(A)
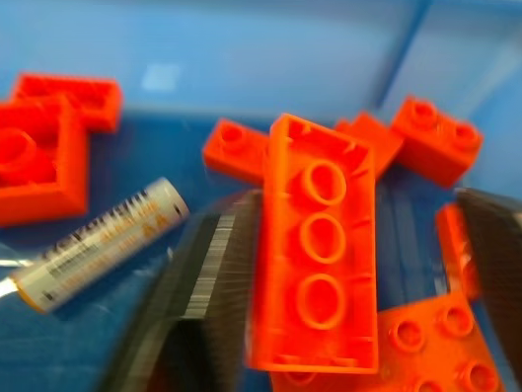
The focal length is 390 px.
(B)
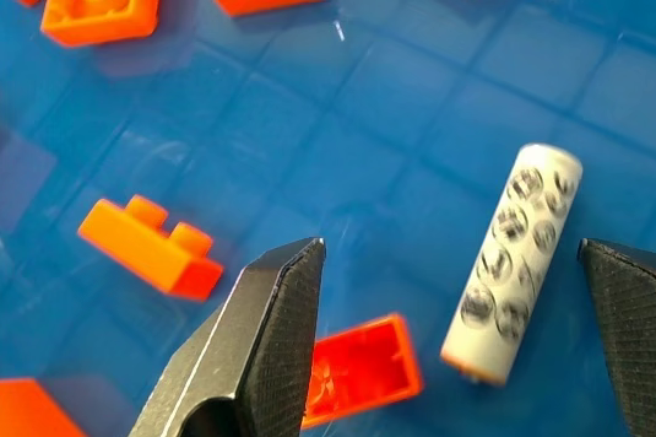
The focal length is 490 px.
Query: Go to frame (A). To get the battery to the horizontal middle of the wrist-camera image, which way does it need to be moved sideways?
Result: right
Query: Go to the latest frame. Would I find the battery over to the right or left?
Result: right
